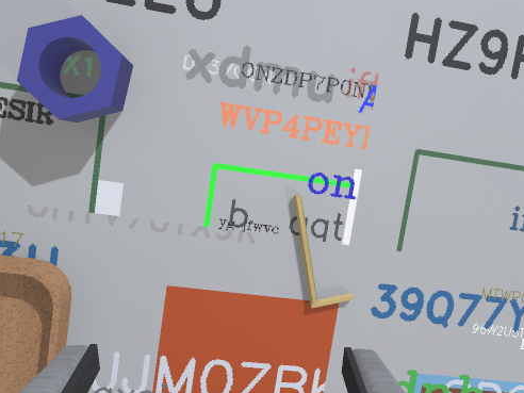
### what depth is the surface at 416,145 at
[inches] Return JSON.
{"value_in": 6}

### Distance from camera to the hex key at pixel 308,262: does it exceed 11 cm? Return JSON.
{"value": true}

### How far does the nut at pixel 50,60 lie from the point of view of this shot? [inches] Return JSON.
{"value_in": 5}

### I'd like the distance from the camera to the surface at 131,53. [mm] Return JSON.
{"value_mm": 140}

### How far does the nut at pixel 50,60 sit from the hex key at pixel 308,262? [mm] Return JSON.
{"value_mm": 128}

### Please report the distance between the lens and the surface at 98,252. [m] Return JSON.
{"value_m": 0.15}

